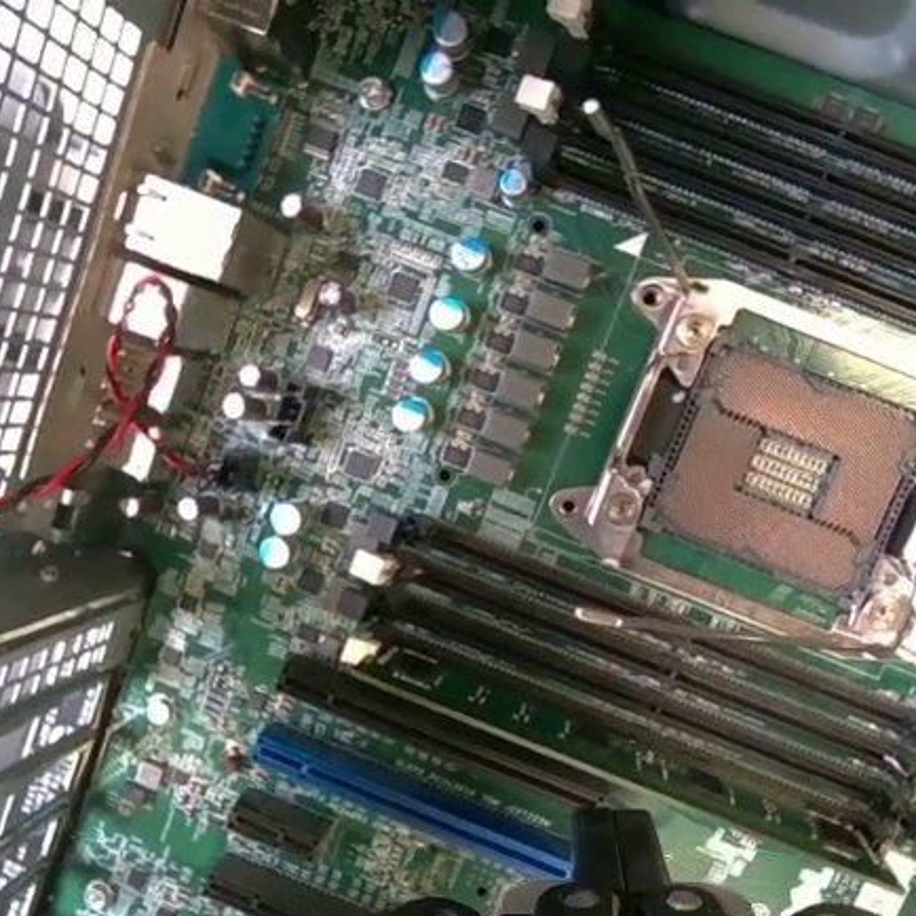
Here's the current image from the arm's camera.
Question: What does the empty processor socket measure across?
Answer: 2.3 inches

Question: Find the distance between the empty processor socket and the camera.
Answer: 8.2 inches

